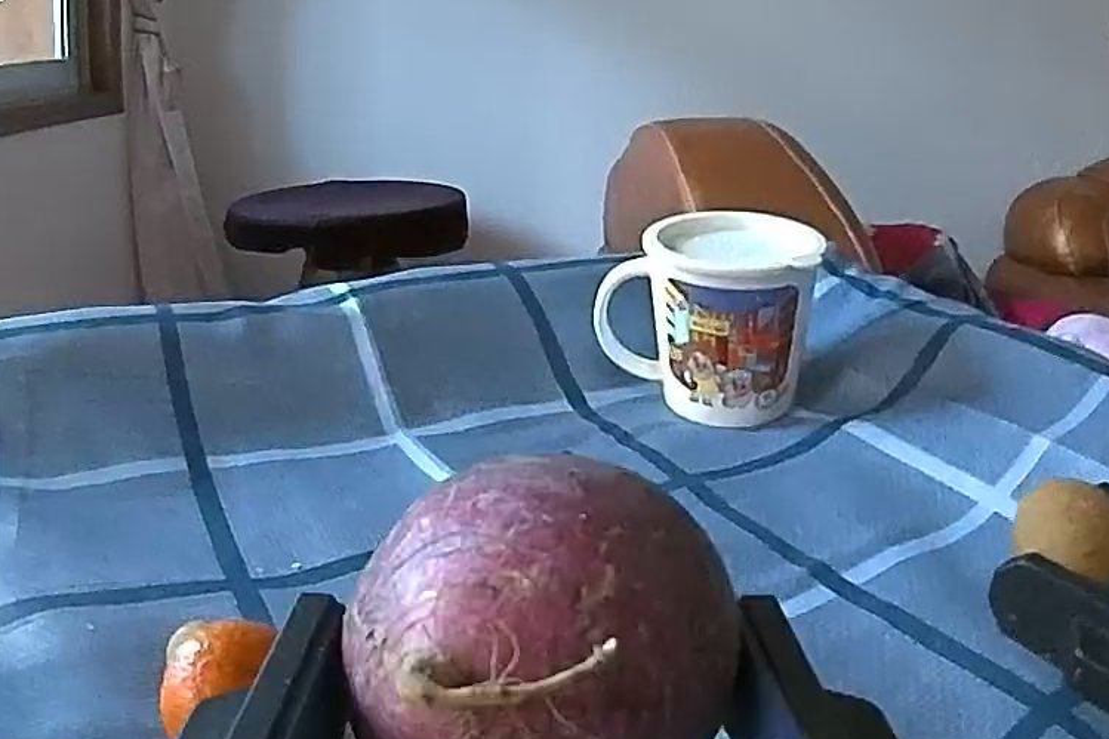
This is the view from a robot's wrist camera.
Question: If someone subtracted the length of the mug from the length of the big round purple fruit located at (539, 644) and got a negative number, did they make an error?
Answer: no

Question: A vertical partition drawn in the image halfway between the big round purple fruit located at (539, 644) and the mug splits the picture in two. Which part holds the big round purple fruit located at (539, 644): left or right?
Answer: left

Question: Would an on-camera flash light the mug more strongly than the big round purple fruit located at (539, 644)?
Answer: no

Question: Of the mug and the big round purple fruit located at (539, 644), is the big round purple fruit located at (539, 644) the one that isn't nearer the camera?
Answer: no

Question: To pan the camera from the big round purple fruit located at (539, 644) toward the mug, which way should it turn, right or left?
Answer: right

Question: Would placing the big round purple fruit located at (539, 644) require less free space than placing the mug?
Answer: yes

